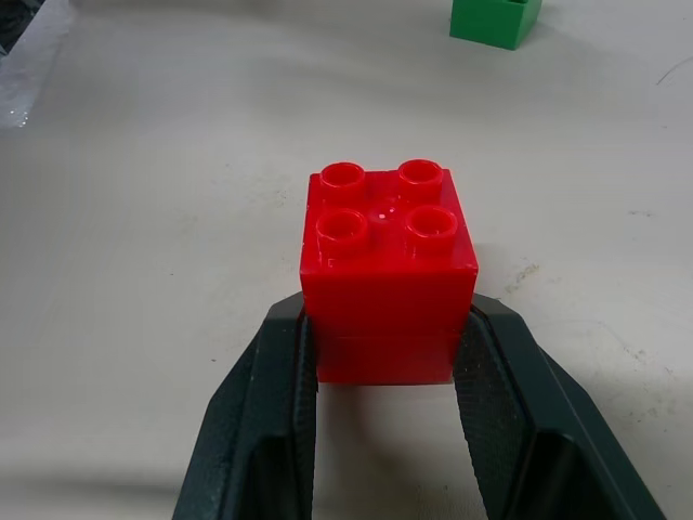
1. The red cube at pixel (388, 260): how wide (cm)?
3
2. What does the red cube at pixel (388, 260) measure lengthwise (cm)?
5
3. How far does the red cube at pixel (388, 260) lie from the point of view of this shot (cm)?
7
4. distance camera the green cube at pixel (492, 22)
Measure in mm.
176
